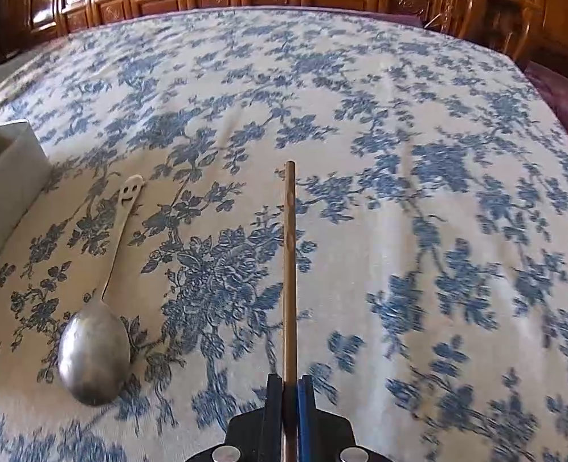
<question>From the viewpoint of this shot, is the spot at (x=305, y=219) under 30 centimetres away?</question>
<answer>yes</answer>
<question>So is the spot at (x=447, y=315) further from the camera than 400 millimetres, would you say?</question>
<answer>no</answer>
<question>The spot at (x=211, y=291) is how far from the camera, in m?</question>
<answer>0.175 metres</answer>
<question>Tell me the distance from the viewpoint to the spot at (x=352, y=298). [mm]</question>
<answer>171 millimetres</answer>
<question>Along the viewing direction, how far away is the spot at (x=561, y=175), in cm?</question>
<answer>25.8 centimetres</answer>
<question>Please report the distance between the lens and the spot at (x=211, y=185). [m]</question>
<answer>0.230 metres</answer>
